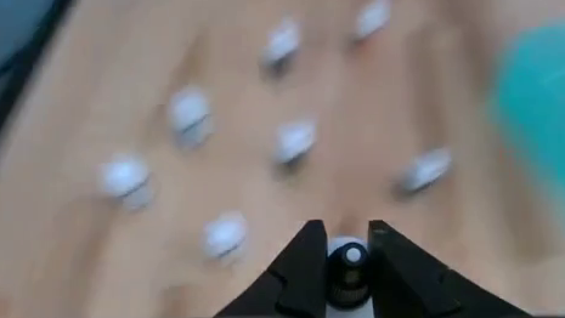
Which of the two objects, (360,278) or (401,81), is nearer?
(360,278)

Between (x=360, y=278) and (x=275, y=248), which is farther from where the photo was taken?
(x=275, y=248)

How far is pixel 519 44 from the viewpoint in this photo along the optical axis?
0.371 meters

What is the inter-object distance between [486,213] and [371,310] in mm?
220

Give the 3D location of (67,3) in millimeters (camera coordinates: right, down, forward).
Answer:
(-193, -141, 372)

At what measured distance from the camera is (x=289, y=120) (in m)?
0.313

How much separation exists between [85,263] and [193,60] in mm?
182

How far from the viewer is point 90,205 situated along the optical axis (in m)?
0.271

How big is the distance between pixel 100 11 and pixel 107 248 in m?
0.227

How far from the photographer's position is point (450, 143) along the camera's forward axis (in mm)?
307

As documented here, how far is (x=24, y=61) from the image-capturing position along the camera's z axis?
33.4 cm

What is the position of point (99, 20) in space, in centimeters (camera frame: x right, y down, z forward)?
(-16.2, -12.3, 36.4)

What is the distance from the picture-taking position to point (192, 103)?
0.968 ft

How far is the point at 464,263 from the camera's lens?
0.838ft

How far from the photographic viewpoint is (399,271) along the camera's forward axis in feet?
0.236

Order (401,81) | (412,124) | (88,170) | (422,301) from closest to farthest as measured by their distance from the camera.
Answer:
(422,301)
(88,170)
(412,124)
(401,81)

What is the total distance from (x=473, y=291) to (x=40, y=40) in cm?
38.6

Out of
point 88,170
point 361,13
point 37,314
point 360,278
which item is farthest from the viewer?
point 361,13

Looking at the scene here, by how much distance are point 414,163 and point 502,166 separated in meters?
0.071

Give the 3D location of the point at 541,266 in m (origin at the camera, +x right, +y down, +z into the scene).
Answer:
(0.178, 0.074, 0.255)

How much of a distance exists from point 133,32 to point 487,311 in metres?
0.367

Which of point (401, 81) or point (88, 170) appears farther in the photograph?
point (401, 81)

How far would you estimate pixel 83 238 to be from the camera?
0.259 meters
